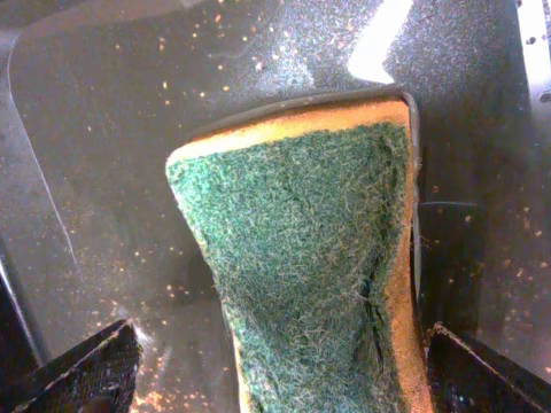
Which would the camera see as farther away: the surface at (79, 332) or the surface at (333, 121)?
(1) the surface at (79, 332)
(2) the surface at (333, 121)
(1)
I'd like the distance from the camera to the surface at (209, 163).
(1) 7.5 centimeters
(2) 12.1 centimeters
(1)
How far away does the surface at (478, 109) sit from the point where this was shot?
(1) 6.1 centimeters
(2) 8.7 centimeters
(2)
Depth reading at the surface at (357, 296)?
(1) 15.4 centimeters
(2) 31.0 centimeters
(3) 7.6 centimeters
(3)
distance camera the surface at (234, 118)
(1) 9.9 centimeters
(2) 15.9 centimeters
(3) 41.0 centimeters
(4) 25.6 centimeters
(1)
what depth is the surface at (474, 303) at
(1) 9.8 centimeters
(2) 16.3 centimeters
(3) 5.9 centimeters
(1)
